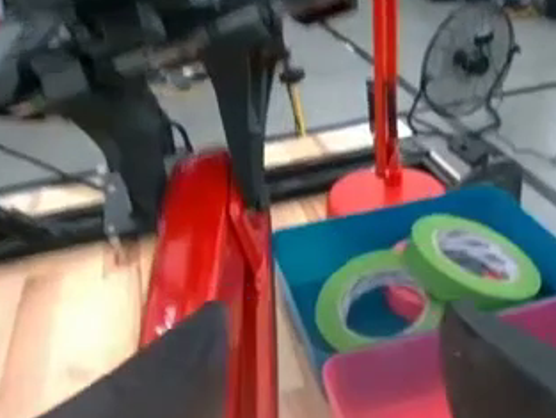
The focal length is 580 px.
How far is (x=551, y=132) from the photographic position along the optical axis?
107.83 inches

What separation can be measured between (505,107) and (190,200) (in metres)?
3.096

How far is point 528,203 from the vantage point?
7.352 ft

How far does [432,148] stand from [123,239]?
436 mm

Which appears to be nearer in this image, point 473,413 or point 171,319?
point 473,413

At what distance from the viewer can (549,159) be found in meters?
2.525

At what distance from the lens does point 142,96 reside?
0.281 meters

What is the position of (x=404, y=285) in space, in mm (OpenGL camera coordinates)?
(118, -72, -537)

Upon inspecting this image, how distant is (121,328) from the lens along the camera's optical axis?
0.583 m

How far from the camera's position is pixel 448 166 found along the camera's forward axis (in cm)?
75.4

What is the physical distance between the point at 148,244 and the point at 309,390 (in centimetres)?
31.2

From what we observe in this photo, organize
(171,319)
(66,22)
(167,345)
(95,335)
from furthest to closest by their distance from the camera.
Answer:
(95,335)
(66,22)
(171,319)
(167,345)

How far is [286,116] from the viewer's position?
318.0 cm

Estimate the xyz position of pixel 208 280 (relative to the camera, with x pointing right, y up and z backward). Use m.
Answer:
(-0.026, -0.027, -0.219)

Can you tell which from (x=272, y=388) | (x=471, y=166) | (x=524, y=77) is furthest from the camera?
(x=524, y=77)

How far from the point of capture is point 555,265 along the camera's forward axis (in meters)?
0.522

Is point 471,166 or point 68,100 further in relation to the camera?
point 471,166

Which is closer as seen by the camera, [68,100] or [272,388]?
[272,388]

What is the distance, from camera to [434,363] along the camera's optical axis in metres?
0.453

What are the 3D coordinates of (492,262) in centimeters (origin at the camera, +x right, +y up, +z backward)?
(19.4, -4.8, -51.5)

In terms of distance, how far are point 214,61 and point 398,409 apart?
1.091 ft

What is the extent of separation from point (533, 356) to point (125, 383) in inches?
2.19

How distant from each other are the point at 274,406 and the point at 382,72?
18.36 inches
